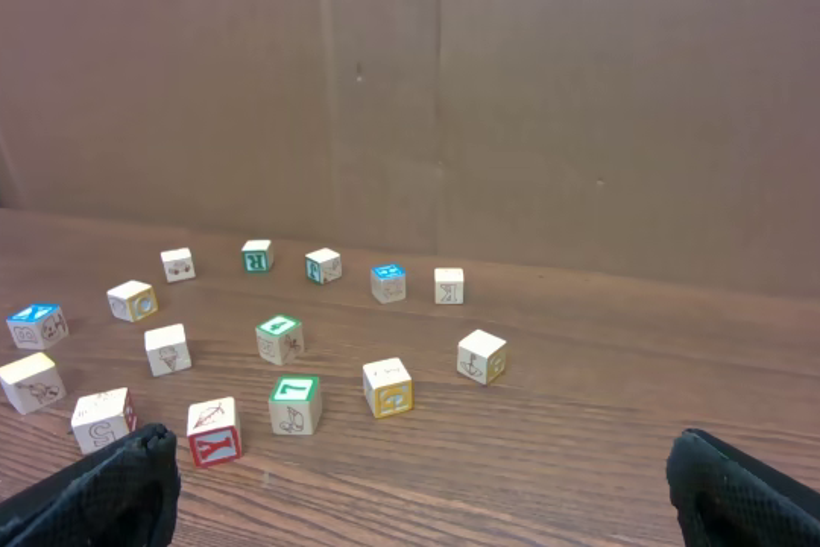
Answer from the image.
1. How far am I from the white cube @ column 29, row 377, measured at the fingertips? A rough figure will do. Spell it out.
Four hundred eleven millimetres.
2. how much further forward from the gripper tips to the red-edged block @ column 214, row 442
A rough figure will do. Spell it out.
One hundred seventy-two millimetres.
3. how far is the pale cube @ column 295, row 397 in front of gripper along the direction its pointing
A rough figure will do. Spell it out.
Two hundred four millimetres.
